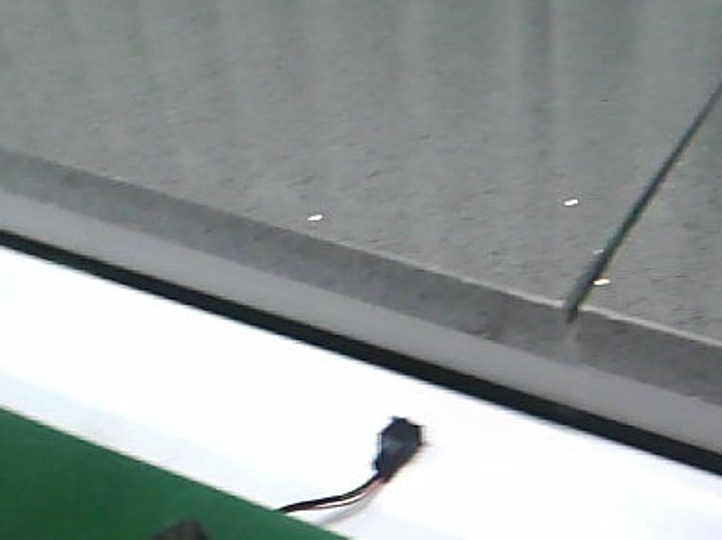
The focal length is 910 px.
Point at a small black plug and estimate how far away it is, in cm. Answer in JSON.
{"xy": [400, 437], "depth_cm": 51.8}
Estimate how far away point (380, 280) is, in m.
0.529
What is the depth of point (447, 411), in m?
0.553
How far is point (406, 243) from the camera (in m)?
0.530
